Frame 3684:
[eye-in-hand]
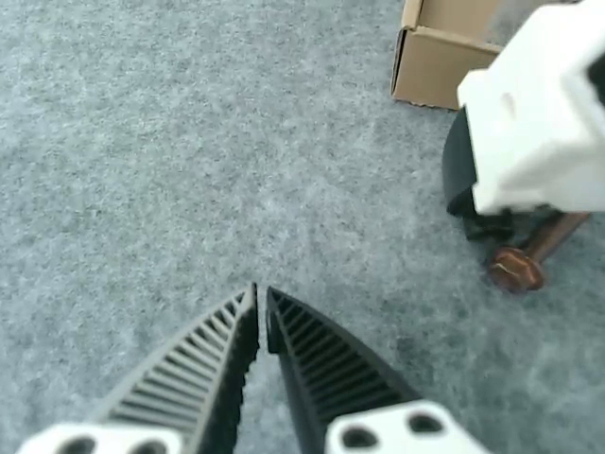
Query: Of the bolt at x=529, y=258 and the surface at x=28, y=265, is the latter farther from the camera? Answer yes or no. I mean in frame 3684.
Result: Yes.
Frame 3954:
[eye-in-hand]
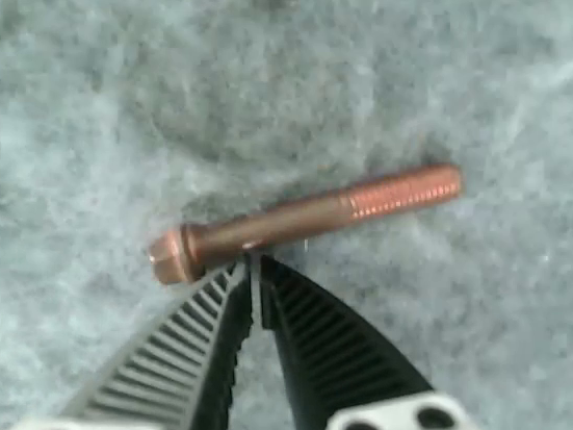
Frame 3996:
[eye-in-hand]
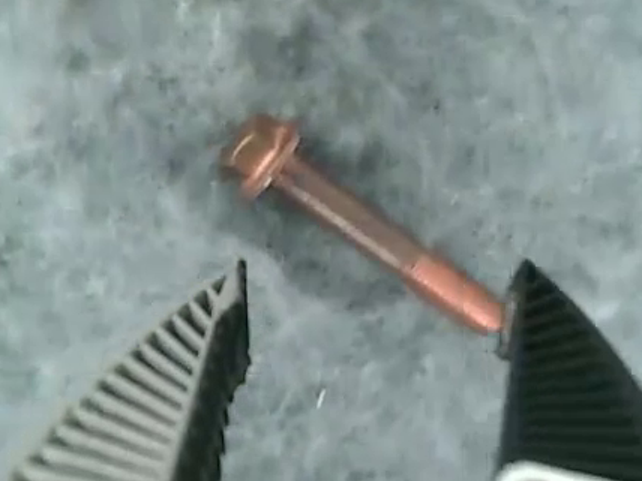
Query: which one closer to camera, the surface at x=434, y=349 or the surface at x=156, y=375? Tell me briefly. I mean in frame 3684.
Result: The surface at x=156, y=375, by the look of it.
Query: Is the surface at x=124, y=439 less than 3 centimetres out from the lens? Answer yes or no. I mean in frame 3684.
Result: No.
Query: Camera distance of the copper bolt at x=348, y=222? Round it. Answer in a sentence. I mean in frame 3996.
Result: The copper bolt at x=348, y=222 sits about 13 centimetres away.
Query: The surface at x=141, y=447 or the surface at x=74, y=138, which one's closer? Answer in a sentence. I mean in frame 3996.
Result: The surface at x=141, y=447 is nearer.
